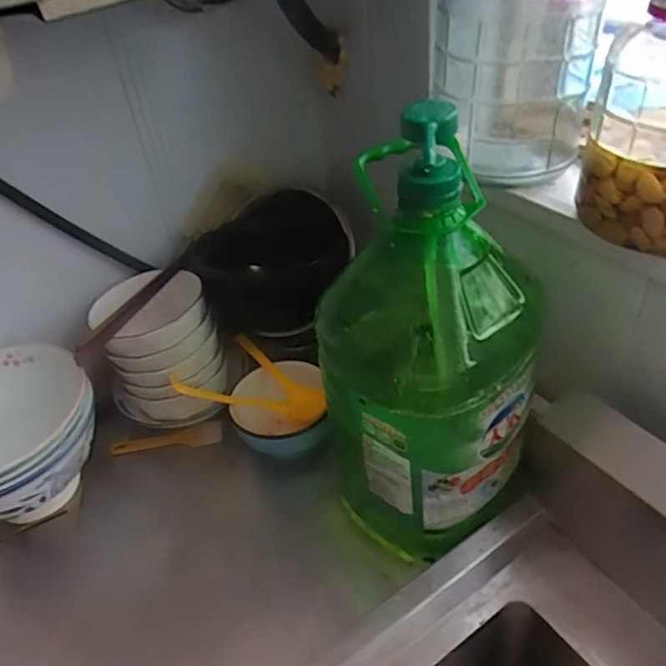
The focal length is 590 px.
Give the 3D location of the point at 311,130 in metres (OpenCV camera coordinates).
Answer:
(-0.032, -0.306, 0.888)

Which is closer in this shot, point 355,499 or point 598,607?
point 598,607

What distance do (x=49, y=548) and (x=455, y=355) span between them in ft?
1.882

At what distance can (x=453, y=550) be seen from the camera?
603mm

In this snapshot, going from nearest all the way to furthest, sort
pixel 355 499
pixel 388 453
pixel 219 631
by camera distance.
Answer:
1. pixel 388 453
2. pixel 219 631
3. pixel 355 499

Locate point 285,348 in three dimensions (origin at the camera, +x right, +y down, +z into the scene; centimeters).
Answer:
(-6.6, 2.2, 82.7)

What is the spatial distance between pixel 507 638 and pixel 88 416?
1.736ft

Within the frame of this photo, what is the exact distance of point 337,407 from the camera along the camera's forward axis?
23.53 inches

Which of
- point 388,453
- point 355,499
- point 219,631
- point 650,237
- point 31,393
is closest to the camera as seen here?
point 650,237

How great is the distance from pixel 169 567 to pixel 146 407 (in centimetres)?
20.3

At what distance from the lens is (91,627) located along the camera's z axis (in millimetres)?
652

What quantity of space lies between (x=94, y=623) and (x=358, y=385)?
42.1 centimetres

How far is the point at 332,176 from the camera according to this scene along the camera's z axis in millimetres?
934

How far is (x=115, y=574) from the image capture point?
2.293ft

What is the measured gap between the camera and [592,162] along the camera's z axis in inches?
19.28

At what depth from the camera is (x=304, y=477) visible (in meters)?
0.737

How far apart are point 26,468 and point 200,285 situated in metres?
0.296

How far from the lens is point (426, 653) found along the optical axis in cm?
54.7

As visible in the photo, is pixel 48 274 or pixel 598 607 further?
pixel 48 274

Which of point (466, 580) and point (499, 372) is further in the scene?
point (466, 580)

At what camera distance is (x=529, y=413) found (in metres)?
0.596

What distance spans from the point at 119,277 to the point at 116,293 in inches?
1.21

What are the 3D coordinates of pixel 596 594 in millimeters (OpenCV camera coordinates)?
(262, 260, 584)
